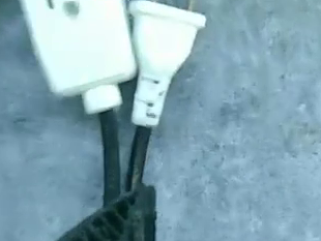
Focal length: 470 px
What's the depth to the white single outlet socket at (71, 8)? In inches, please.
The depth is 5.8 inches.
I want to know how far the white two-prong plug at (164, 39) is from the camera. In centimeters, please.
14.8 centimeters or so.
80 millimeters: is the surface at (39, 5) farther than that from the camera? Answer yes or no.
Yes.
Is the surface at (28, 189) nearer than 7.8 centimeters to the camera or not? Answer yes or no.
No.
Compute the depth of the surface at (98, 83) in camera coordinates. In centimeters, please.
It's about 14.9 centimeters away.
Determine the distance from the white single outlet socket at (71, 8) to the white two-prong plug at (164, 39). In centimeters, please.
Best guess: 3.0 centimeters.
